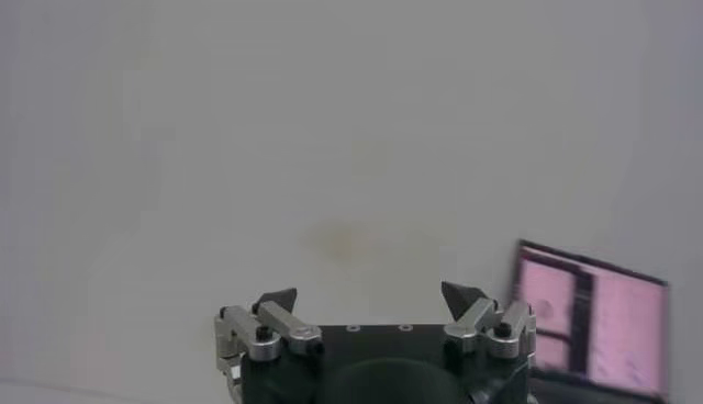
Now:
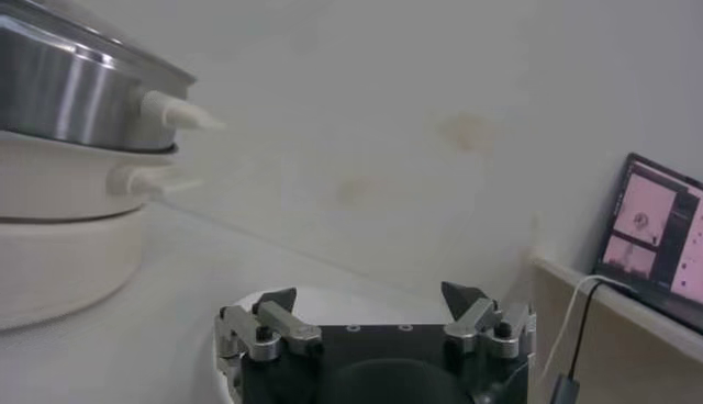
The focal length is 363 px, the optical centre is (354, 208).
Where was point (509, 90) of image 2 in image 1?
[381, 195]
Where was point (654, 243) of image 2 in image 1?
[562, 331]
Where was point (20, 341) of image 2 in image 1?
out of view
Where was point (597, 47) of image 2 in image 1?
[462, 143]
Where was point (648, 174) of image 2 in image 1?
[540, 258]
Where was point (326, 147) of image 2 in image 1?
[188, 282]
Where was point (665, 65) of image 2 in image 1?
[531, 152]
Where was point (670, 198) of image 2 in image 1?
[568, 281]
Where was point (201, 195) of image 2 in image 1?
[35, 361]
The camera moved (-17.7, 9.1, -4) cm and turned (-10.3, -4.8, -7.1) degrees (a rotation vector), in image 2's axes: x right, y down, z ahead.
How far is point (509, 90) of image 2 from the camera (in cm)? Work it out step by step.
Match in image 1: (381, 195)
Lens distortion: small
Corrected for the turn = (381, 195) rotated by (10.3, 4.8, 7.1) degrees = (418, 134)
Disparity in x = 418 - 509 = -91 px
Pixels from centre = 418 - 354 = 64 px
Depth = (focal length * move right - pixels from centre * move ahead) / disparity = (363 * (-17.7) - 64 * (-4)) / (-91) = (-6425.1 - (-256)) / (-91) = -6169.1 / (-91) = 67.8 cm
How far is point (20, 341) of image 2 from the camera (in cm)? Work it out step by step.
Match in image 1: out of view, so can't triangulate
Estimated depth: about 26.0 cm
